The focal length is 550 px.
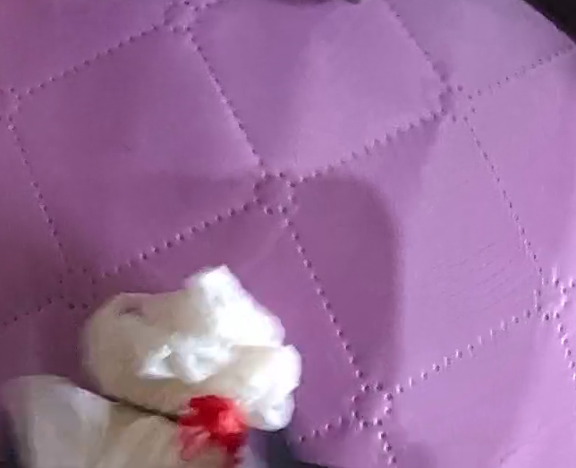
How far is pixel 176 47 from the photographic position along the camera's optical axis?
149 millimetres

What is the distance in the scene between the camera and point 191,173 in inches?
5.65

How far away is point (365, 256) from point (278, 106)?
0.05 metres

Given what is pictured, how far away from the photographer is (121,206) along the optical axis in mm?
141

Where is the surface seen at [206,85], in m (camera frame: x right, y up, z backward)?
(-0.021, 0.041, -0.148)

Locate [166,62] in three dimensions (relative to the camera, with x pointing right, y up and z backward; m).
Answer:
(-0.033, 0.049, -0.148)

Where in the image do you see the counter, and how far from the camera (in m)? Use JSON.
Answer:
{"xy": [477, 213], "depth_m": 0.146}

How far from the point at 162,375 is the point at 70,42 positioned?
10.5 cm

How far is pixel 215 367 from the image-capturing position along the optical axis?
0.10 meters

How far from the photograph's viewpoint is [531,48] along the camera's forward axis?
0.508ft

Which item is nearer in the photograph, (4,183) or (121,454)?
(121,454)

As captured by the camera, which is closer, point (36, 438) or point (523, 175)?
point (36, 438)

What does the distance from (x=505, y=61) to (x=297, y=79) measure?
66 millimetres

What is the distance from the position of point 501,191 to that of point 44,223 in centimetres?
12.7

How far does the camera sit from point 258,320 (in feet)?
0.36

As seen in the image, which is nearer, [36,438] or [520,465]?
[36,438]

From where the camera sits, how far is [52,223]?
0.14m

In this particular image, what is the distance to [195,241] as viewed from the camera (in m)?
0.14
